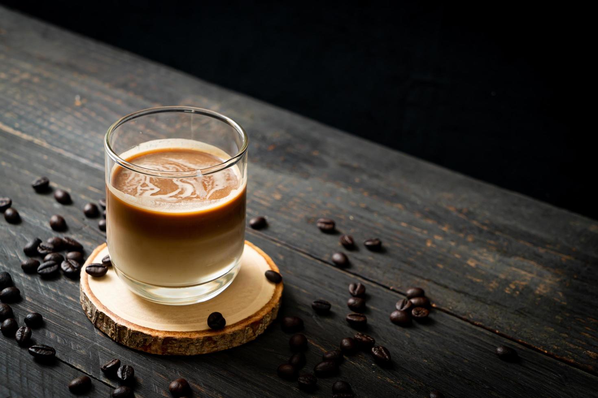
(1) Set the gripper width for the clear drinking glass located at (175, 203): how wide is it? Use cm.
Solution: 7.1 cm, roughly.
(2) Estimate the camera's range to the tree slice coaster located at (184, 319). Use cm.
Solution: That's 48.3 cm.
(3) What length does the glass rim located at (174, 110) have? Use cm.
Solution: Probably 7.3 cm.
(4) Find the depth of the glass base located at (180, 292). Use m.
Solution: That's 0.482 m.
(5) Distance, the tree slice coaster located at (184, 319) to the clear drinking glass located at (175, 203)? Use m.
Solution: Close to 0.067 m.
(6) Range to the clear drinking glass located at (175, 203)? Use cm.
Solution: Looks like 45.7 cm.
